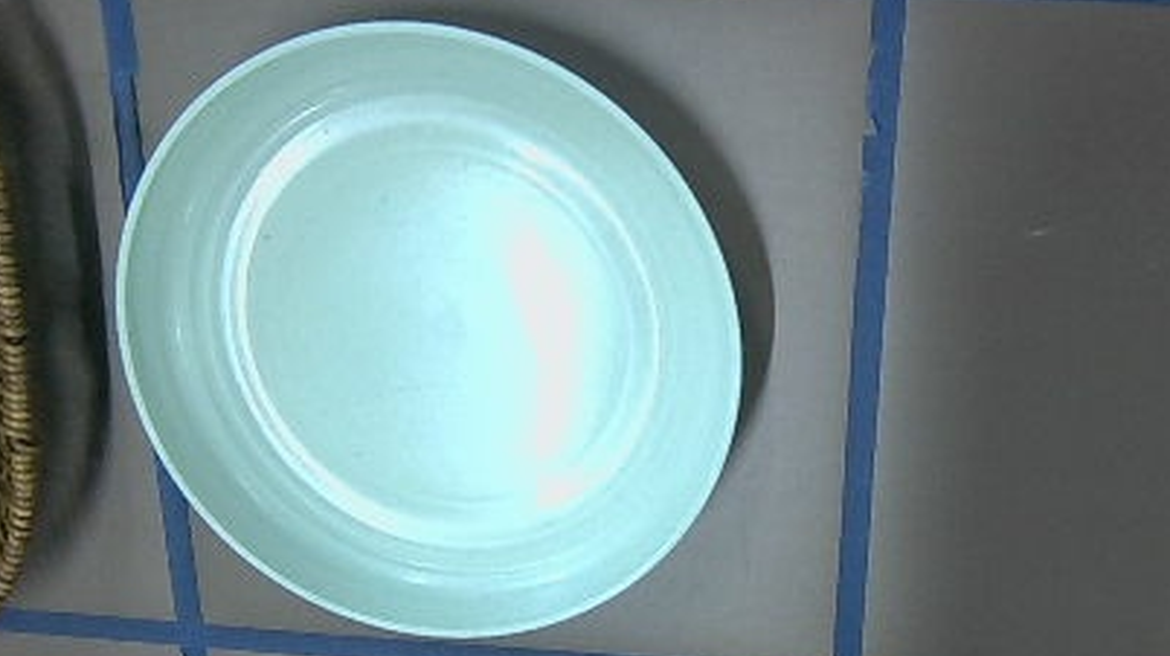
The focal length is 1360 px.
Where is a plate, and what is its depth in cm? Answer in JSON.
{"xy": [431, 343], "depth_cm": 44.2}
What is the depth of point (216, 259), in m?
0.433
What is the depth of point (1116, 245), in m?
0.417
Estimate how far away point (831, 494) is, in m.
0.455
